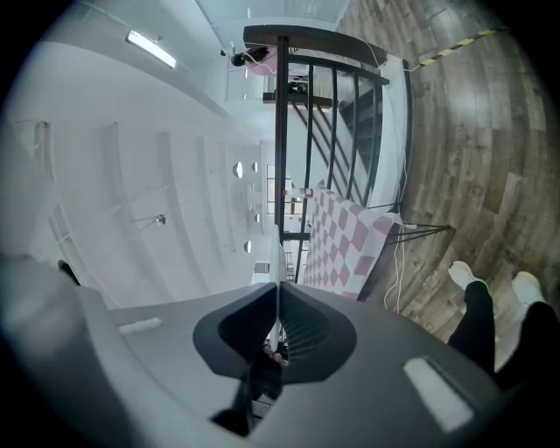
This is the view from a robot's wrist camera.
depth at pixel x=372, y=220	359 mm
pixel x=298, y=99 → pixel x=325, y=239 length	2565 mm
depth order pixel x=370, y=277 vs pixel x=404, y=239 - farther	pixel x=370, y=277
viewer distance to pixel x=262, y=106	2684 mm
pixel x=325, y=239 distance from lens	753 mm
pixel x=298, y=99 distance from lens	1879 mm
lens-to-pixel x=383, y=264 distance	1109 mm
